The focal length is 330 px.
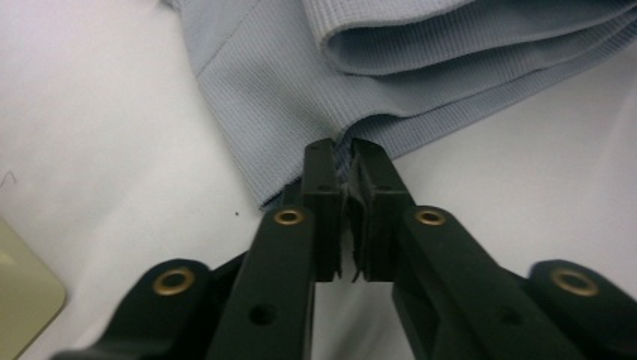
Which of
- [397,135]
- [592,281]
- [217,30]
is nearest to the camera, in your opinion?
[592,281]

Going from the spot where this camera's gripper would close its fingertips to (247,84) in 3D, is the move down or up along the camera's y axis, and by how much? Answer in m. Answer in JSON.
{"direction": "up", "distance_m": 0.029}

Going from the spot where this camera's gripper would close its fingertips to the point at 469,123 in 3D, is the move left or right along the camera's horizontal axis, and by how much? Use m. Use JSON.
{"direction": "right", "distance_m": 0.051}

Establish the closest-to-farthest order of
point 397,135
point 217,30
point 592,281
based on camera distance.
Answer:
point 592,281 < point 397,135 < point 217,30

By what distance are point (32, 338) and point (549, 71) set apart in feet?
0.645

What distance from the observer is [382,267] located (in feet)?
0.250

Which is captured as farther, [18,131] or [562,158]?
[18,131]

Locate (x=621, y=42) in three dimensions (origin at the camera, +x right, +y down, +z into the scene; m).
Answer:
(0.120, -0.055, 0.129)

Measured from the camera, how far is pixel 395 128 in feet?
0.357

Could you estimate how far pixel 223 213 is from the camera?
11.2cm

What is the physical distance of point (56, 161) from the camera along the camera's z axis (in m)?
0.127

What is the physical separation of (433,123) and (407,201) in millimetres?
53

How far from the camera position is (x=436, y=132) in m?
0.116

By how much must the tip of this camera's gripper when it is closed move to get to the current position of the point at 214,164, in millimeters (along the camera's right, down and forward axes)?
(-44, -1, 13)

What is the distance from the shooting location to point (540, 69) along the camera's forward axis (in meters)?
0.124

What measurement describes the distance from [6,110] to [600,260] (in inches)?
9.07

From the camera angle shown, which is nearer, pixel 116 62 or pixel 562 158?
pixel 562 158

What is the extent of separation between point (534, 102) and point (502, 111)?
0.51 inches

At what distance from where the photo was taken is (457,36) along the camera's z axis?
0.089m

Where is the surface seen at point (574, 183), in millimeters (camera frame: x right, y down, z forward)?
(85, 1, 107)

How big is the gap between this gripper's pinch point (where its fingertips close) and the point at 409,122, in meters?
0.030

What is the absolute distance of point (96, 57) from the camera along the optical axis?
152mm

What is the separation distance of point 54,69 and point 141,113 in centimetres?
5.7

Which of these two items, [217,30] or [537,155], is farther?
[217,30]

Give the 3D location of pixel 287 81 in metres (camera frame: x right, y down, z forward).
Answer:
(-0.010, -0.031, 0.102)

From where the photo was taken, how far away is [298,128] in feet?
0.336

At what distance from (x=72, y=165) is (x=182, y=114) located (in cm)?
4.6
